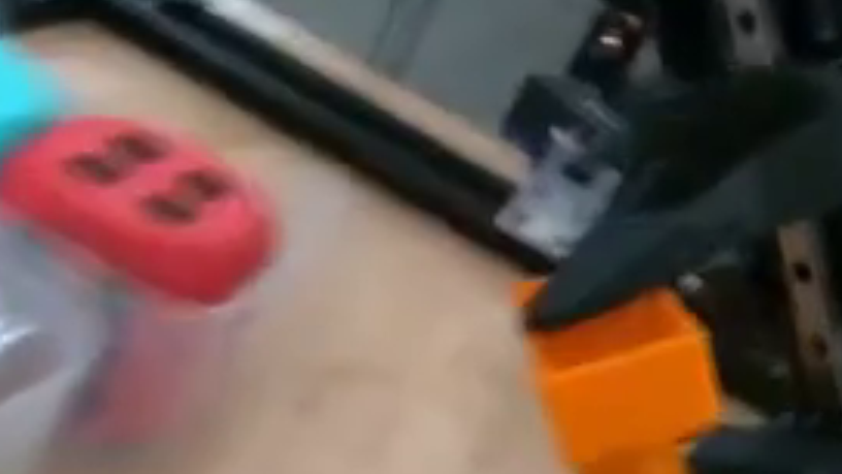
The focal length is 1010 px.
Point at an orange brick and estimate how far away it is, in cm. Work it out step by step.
Location: (626, 398)
Edge pixels: (558, 439), (716, 375)
Apparent span = √((716 − 558)² + (439 − 375)²) = 170 px
Actual span ≈ 3.4 cm
Depth = focal length × actual span / apparent span = 1010 × 3.4 / 170 = 20.2 cm
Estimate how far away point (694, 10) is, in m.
0.239
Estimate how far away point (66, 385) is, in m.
0.243
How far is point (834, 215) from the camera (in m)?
0.236
